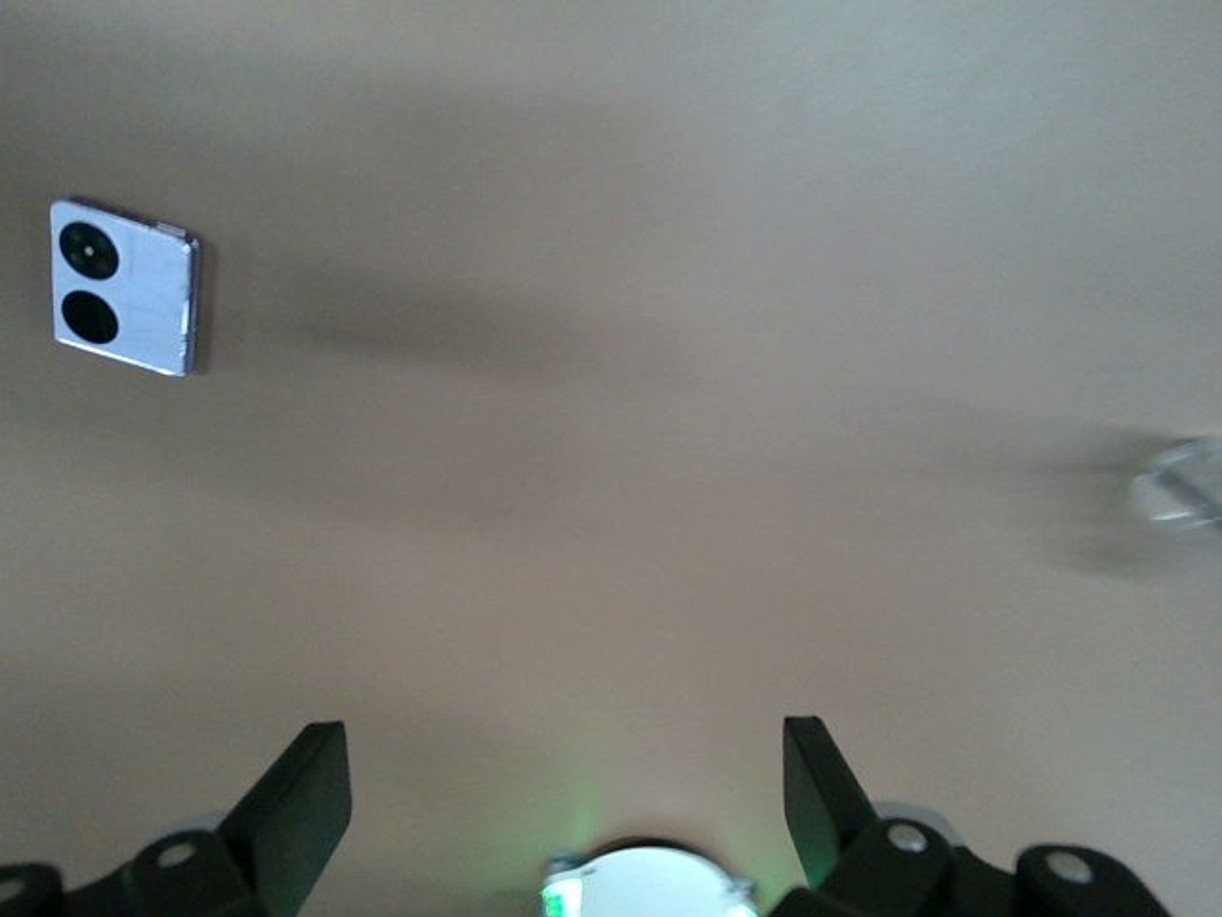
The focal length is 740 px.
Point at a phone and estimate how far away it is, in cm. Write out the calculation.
Pixel: (125, 268)
Endpoints: (51, 282), (198, 291)
Span in pixels = √((198 - 51)² + (291 - 282)²) = 147 px
Real span ≈ 8.3 cm
Distance = focal length · real span / span in pixels = 740 · 8.3 / 147 = 41.8 cm
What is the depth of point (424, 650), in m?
0.552
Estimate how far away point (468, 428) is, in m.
0.463
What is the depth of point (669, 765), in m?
0.600
